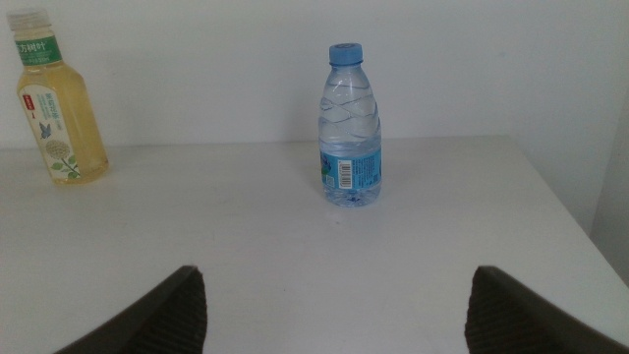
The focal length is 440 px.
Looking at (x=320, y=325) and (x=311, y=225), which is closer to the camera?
(x=320, y=325)

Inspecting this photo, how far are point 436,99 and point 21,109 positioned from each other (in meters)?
0.611

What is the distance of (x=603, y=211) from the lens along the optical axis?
673mm

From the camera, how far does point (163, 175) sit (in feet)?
1.918

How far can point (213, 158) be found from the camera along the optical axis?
24.56 inches

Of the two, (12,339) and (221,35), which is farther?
(221,35)

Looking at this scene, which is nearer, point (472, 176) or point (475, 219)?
point (475, 219)

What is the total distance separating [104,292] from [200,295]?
317 millimetres

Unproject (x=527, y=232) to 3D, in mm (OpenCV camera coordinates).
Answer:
(204, 53, 428)

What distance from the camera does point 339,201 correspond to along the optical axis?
48.8 centimetres

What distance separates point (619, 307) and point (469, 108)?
0.346 metres

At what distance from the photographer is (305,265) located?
1.322 ft

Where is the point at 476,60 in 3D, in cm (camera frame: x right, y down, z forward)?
(21.3, -15.4, 58.9)

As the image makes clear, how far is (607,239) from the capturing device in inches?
26.29

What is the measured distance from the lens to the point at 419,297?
358 millimetres

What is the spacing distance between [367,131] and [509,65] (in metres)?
0.263

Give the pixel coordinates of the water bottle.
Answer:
(350, 127)

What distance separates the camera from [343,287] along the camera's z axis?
1.229 feet
